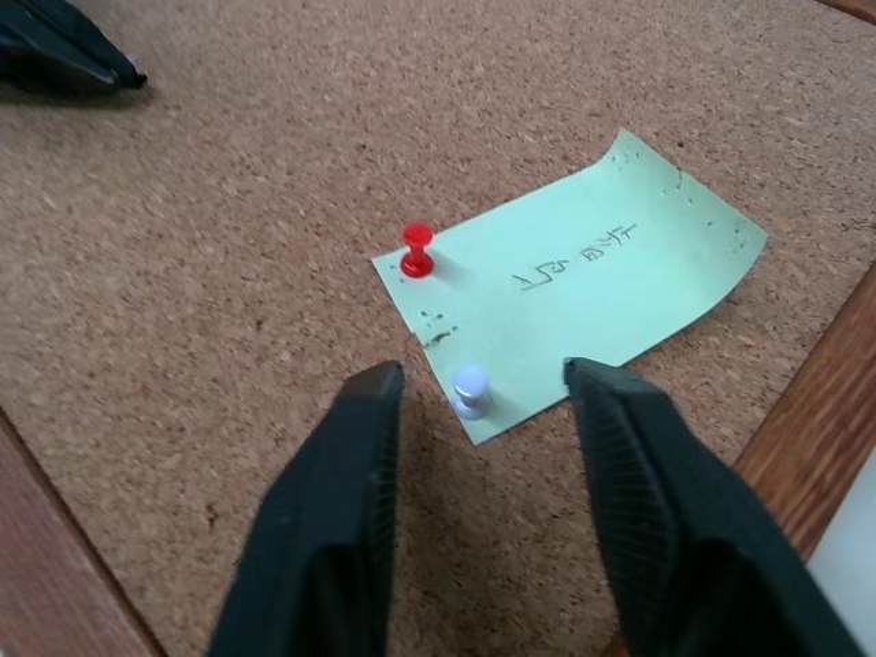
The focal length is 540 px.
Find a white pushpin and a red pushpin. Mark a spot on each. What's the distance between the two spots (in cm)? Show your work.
White pushpin: pixel (468, 386), depth ≈ 10.7 cm
Red pushpin: pixel (418, 249), depth ≈ 12.1 cm
Offset in the image plane ≈ 3.1 cm
Depth offset = 12.1 - 10.7 = 1.4 cm
Straight-line distance = sqrt(offset in the image plane^2 + depth offset^2) = sqrt(3.1^2 + 1.4^2) = 3.4 cm
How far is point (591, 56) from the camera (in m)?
0.165
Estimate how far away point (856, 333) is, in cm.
11.7
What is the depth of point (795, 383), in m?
0.112
